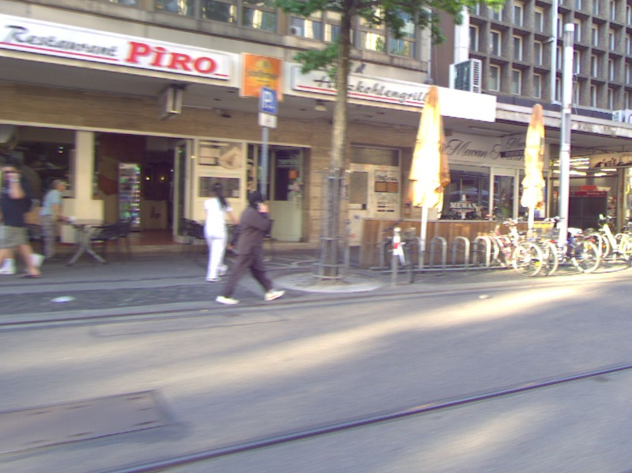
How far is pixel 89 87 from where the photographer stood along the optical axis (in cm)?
1153

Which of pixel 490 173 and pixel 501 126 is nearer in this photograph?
pixel 501 126

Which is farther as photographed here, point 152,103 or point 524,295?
point 152,103

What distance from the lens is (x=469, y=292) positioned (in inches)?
345

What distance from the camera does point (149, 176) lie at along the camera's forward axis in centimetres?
2622

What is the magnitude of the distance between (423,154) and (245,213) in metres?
4.28

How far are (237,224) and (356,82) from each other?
4804 millimetres

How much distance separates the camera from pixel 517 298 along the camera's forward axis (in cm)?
824

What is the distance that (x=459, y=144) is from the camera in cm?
1575

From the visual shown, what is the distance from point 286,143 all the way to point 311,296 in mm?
6657

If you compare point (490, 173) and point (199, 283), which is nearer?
point (199, 283)

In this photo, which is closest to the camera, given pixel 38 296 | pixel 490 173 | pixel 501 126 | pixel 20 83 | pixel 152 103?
pixel 38 296

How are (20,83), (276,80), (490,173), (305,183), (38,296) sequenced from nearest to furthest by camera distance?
(38,296) → (276,80) → (20,83) → (305,183) → (490,173)

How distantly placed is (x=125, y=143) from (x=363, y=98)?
362 inches

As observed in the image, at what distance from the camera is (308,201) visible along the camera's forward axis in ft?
45.3

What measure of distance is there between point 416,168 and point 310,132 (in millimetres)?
4012

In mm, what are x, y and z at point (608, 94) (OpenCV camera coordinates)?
(10755, -5027, 18970)

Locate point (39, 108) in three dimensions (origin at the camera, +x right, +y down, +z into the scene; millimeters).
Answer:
(-5357, -2432, 11220)

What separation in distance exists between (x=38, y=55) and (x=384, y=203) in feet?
30.3

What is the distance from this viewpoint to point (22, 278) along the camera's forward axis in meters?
8.93

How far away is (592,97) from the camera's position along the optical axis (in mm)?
18580

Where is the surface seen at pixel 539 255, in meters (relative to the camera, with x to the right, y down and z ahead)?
(4.46, 0.37, 10.58)

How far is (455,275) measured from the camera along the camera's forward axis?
10418 millimetres
